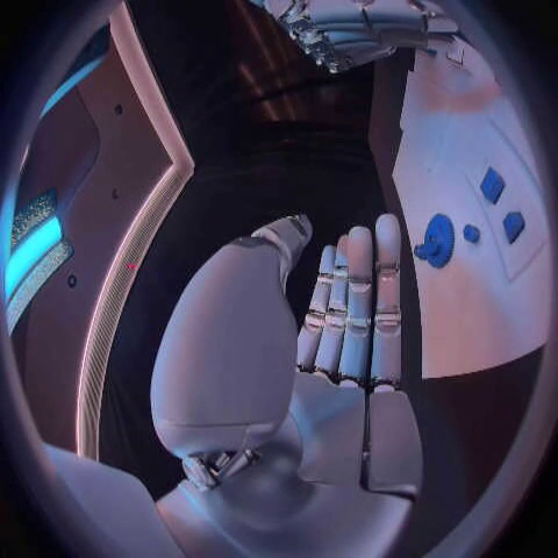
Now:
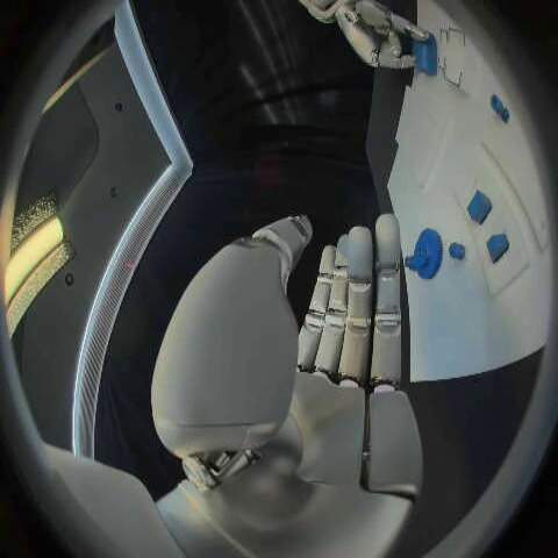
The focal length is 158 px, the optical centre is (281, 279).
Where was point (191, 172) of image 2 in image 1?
[192, 172]
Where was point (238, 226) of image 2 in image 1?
[239, 225]
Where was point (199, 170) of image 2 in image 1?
[200, 170]
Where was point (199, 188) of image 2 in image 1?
[200, 188]
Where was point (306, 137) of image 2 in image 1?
[307, 133]
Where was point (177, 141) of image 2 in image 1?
[177, 142]
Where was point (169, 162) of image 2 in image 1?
[170, 162]
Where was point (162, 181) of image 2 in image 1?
[163, 182]
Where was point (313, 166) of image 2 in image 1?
[315, 162]
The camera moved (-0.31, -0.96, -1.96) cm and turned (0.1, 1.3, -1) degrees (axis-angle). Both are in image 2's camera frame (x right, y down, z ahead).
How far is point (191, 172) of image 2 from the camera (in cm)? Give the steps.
In image 1: (192, 172)
Lens distortion: too large to triangulate
Estimated depth ≈ 138.4 cm
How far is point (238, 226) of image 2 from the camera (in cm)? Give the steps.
In image 1: (239, 225)
Lens distortion: too large to triangulate
Estimated depth ≈ 93.5 cm
